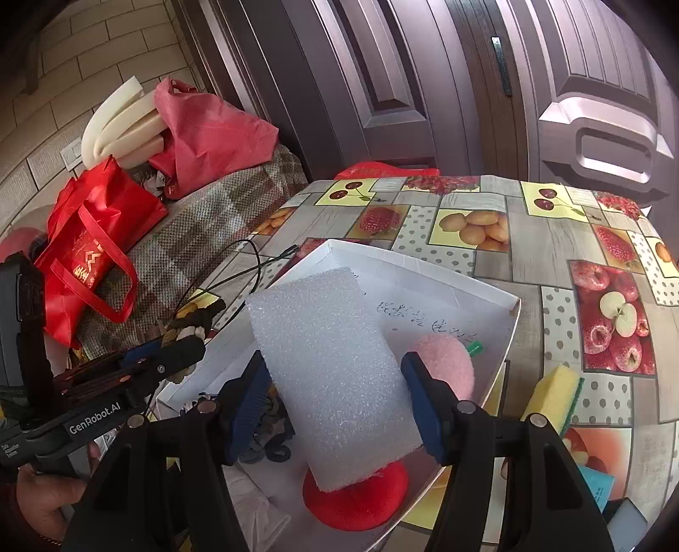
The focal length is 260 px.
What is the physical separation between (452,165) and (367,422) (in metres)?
0.784

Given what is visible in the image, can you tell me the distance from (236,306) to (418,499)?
351 millimetres

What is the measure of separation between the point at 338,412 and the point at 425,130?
2.595 feet

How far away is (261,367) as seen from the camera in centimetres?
9.8

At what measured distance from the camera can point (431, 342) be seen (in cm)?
19.1

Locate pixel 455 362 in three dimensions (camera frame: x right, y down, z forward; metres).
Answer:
(0.087, 0.055, 0.173)

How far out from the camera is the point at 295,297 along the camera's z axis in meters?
0.120

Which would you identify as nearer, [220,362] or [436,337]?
[436,337]

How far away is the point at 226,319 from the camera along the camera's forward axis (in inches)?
14.38

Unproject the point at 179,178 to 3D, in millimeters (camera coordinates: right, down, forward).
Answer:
(-390, -271, 522)

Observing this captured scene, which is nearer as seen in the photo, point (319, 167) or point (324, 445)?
point (324, 445)

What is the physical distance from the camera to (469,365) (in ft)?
0.569

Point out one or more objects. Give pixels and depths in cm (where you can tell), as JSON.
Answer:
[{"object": "white foam block", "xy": [326, 373], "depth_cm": 10.4}, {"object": "yellow sponge", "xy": [551, 395]}]

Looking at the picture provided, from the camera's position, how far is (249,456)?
6.73 inches

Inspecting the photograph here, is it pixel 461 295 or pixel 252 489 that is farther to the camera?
pixel 461 295

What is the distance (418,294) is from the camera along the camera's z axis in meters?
0.283

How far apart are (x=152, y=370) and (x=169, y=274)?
465 mm

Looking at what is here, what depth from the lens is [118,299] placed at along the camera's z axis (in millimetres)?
402
